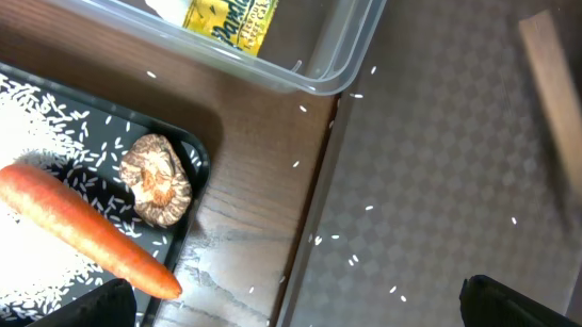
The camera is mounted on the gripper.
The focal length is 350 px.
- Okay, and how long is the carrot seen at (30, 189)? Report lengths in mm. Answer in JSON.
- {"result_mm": 132}
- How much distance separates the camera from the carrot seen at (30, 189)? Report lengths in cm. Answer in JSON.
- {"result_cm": 20.7}
